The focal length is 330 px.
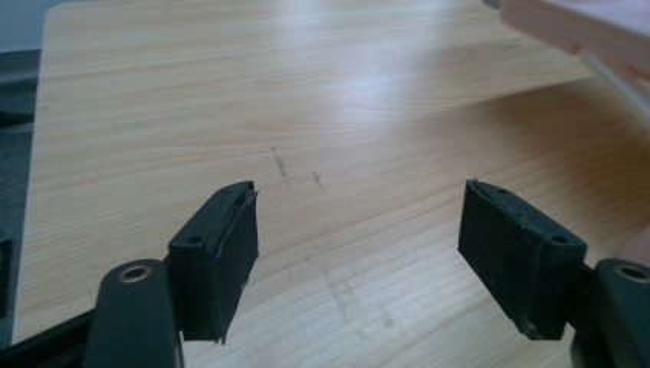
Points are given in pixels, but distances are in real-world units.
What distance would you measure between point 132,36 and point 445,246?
347 millimetres

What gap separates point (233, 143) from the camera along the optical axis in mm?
246

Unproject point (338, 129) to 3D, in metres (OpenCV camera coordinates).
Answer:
(0.010, -0.044, 0.266)

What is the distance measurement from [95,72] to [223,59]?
109mm

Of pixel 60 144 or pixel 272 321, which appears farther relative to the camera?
pixel 60 144

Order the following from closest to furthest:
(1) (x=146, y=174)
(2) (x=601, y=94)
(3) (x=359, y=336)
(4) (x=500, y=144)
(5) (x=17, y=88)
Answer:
(3) (x=359, y=336) < (1) (x=146, y=174) < (4) (x=500, y=144) < (2) (x=601, y=94) < (5) (x=17, y=88)

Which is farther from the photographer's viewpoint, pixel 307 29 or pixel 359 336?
pixel 307 29

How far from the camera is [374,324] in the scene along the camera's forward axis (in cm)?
17.4

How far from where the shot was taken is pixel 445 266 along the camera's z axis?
199mm

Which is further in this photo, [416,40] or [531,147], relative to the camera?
[416,40]

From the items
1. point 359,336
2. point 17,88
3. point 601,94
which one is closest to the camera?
point 359,336

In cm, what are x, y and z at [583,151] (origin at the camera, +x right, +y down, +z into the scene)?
(22.9, -2.9, 29.2)

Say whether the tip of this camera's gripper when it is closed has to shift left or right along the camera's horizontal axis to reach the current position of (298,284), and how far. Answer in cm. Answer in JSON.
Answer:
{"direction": "left", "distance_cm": 2.4}

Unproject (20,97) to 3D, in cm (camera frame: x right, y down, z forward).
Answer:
(-95.2, -27.2, 103.3)

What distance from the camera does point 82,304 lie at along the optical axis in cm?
17.1

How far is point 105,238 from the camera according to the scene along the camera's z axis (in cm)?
19.3

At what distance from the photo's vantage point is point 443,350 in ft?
0.555

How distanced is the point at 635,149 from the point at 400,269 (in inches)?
10.92

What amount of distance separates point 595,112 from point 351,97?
253 millimetres

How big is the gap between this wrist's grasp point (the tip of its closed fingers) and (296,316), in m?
0.088

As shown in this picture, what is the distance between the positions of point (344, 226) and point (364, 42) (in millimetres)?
245

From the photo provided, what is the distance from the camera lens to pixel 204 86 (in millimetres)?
285

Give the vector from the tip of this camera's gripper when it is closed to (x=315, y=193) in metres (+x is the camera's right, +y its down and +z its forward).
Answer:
(-0.016, -0.001, 0.110)

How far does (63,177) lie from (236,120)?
12.1 cm

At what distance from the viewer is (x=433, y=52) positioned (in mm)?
371

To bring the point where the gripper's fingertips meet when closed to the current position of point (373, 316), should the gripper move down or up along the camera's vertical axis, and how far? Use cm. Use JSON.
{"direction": "down", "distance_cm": 6.3}

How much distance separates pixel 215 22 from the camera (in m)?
0.358
